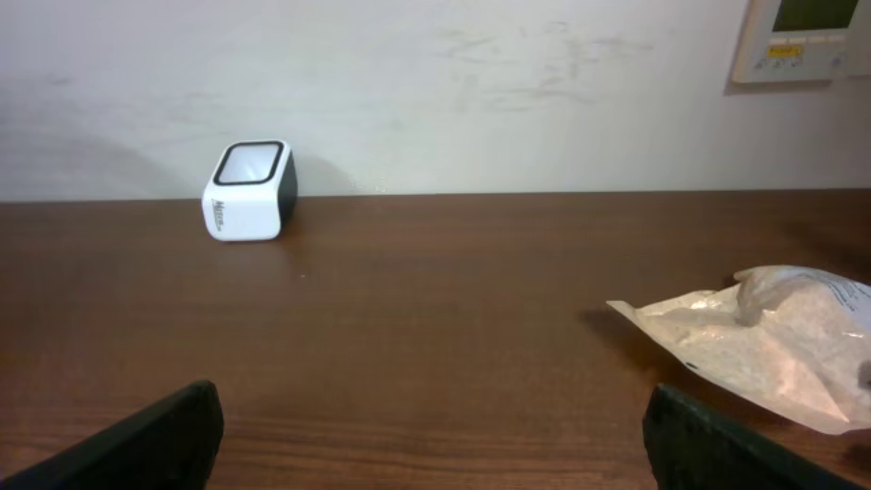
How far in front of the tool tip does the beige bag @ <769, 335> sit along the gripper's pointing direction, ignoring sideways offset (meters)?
0.175 meters.
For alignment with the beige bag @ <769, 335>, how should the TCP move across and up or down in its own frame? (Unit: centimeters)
Right by 22.9 centimeters, down by 11.0 centimeters.
